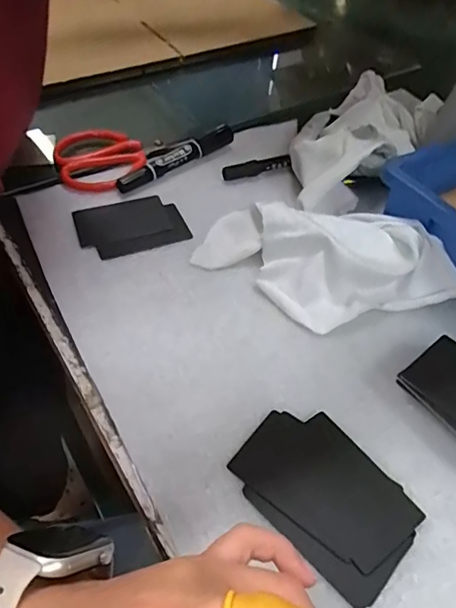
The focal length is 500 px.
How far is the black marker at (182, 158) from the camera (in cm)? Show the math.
Opposite edges: (116, 185), (233, 131)
Real span across the view ≈ 13.3 cm
Apparent span = √((233 - 116)² + (185 - 131)²) = 129 px
Depth = focal length · real span / apparent span = 500 · 13.3 / 129 = 51.6 cm
